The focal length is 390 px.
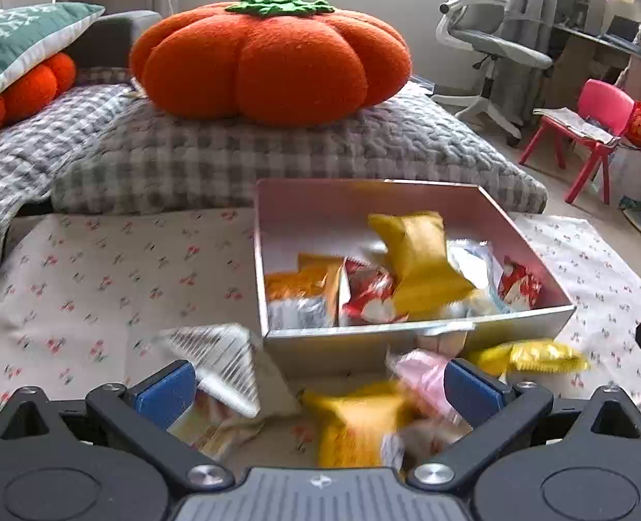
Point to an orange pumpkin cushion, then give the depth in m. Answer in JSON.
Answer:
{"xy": [271, 58], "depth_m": 0.341}

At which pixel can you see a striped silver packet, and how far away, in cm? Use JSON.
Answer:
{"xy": [218, 361], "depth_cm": 19.8}

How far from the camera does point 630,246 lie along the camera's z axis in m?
1.090

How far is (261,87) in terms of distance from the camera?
0.350 meters

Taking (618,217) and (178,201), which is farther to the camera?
(618,217)

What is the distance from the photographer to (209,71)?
348 millimetres

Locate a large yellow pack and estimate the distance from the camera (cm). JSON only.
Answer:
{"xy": [417, 260], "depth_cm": 30.1}

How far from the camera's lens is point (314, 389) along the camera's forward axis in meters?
0.249

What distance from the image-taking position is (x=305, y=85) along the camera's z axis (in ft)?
1.169

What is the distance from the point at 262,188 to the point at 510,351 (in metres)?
0.266

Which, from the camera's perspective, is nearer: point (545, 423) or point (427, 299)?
point (545, 423)

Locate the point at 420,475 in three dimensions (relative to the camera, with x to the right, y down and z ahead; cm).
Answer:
(1.8, 3.8, 5.9)

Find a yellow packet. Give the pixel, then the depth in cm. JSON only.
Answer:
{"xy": [352, 426], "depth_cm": 18.8}

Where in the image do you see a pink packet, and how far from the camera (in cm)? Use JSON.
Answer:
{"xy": [417, 376], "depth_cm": 18.2}

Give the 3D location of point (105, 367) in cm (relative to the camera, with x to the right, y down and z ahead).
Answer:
(-15.6, 7.7, 24.1)

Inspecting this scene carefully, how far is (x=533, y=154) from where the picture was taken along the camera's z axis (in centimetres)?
161.3

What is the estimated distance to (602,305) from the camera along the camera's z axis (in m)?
0.338

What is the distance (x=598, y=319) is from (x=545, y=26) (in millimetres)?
2129

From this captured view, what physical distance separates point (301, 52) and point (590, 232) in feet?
1.524

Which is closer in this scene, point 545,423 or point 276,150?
point 545,423

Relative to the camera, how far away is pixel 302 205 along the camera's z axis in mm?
388

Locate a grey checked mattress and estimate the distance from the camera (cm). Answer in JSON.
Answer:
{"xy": [271, 153], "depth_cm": 40.2}

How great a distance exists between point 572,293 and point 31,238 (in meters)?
0.576
